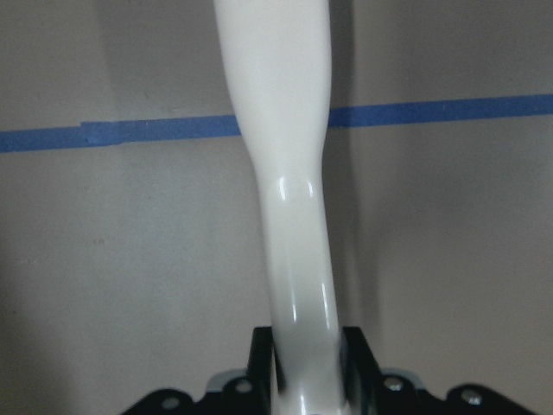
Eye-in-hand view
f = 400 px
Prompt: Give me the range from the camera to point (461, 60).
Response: Roughly 0.192m from the viewpoint.

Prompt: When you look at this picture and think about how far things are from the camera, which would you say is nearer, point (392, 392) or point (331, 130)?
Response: That's point (392, 392).

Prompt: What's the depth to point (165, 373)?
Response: It's about 0.221m away.

